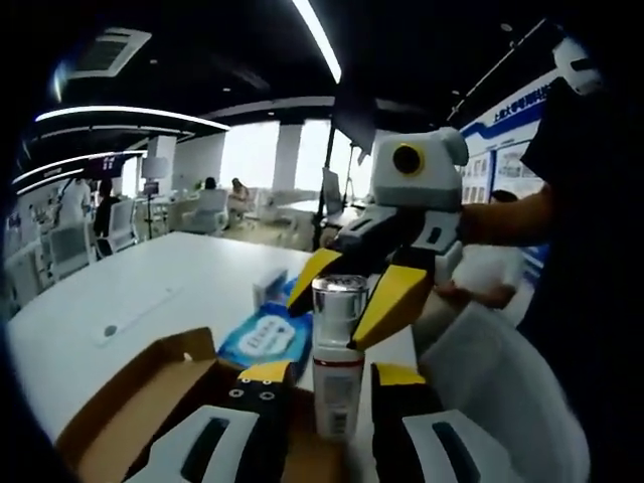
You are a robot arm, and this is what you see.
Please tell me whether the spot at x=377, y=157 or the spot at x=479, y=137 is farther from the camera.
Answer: The spot at x=479, y=137 is farther.
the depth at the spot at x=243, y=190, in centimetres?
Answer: About 369.7 cm from the camera.
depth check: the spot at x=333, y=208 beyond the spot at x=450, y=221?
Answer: Yes
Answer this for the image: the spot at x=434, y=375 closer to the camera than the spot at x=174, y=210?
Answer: Yes
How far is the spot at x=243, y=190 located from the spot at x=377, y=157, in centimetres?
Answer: Approximately 419.6 cm.
